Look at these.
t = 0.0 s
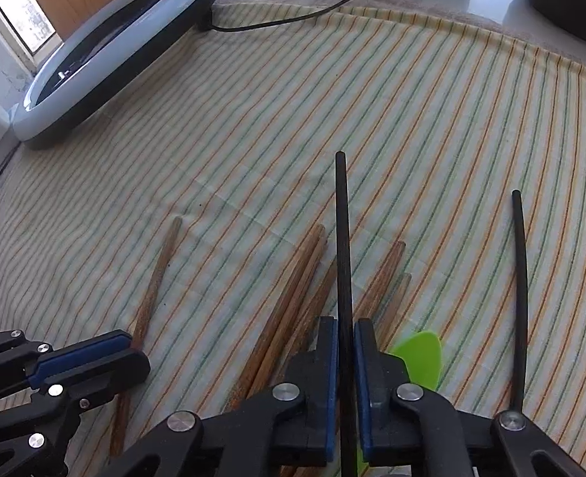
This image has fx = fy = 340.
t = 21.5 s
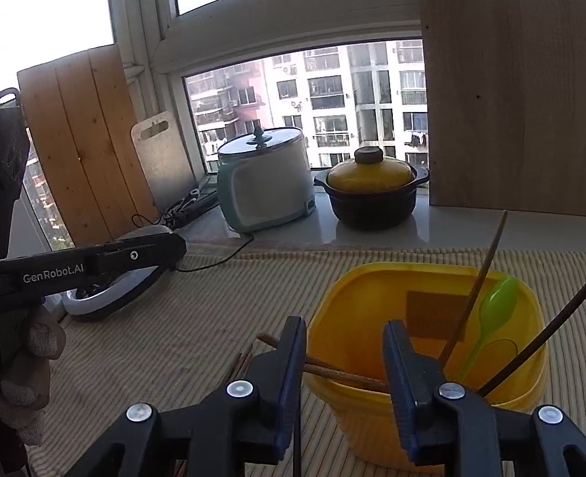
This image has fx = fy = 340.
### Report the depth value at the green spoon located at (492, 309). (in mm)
around 193 millimeters

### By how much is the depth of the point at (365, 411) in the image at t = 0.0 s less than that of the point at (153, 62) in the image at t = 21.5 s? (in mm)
656 millimeters

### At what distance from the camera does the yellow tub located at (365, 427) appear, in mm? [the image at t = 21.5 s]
around 181 millimeters

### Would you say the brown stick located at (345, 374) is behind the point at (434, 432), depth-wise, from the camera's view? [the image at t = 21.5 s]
yes

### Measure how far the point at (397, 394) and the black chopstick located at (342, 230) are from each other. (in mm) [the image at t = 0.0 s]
around 78 millimeters

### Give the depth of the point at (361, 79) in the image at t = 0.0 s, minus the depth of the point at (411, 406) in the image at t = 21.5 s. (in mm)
117 millimeters

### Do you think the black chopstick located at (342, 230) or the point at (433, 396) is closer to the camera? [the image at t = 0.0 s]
the point at (433, 396)

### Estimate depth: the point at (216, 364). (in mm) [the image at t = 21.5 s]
around 371 millimeters

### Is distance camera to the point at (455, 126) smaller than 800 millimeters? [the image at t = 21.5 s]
yes

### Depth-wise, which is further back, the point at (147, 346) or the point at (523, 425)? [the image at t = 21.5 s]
the point at (147, 346)

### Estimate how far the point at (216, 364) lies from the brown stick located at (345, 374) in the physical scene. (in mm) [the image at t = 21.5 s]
around 246 millimeters

